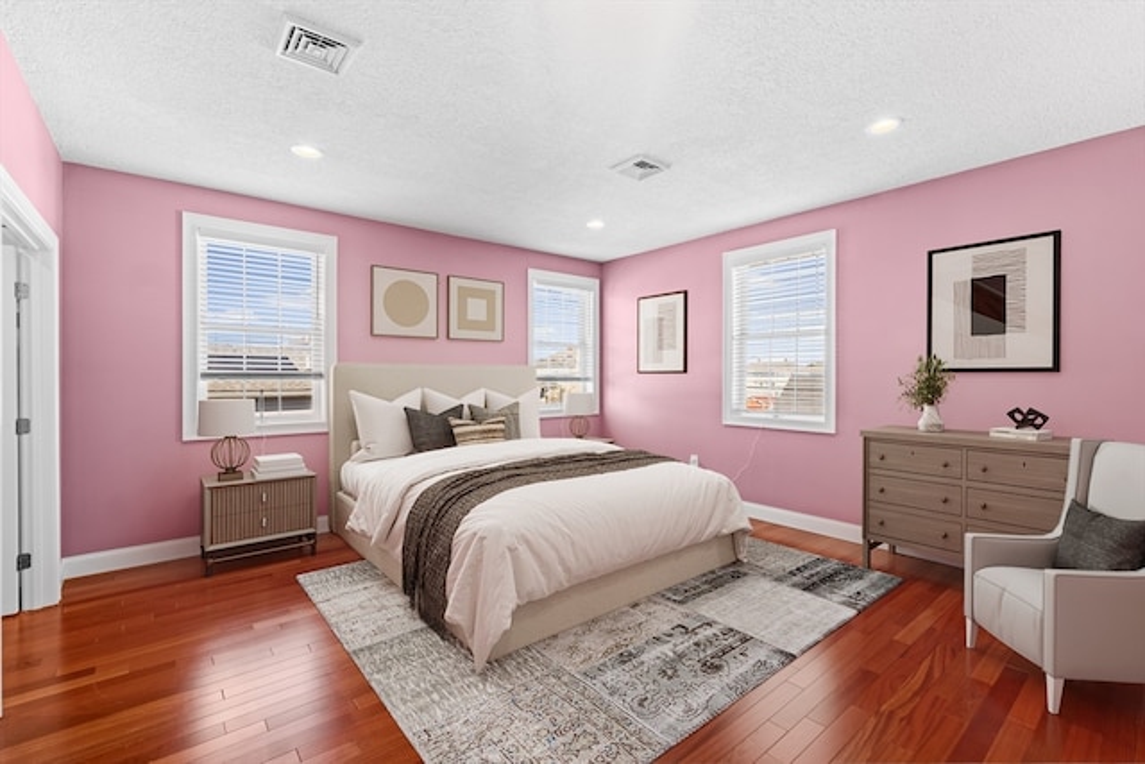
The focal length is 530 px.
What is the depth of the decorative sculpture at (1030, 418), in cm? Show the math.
Edges: (1007, 416), (1049, 417)
Actual span ≈ 25.4 cm
Span in the image = √((1049 − 1007)² + (417 − 416)²) = 42 px
Depth = focal length × actual span / span in the image = 530 × 25.4 / 42 = 320.5 cm
